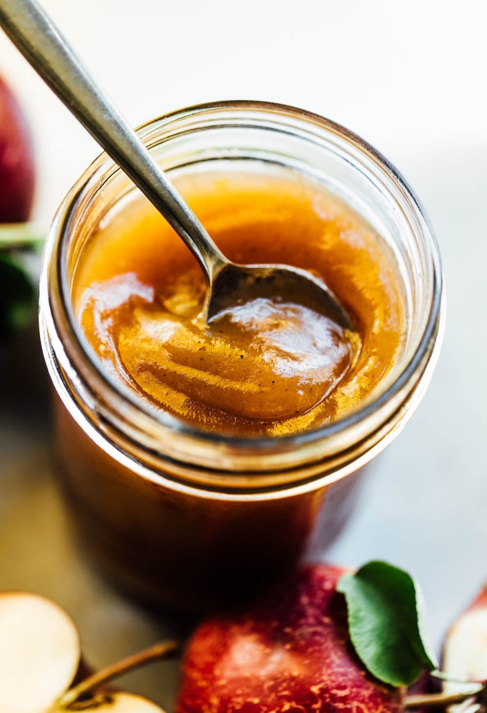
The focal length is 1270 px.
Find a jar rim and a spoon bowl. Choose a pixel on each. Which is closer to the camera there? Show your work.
Jar rim: pixel (258, 439), depth ≈ 23.8 cm
Spoon bowl: pixel (271, 289), depth ≈ 27.9 cm
Comparison: 23.8 < 27.9
Closer: jar rim
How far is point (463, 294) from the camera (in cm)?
37.4
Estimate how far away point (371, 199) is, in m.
0.289
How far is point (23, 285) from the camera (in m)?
0.342
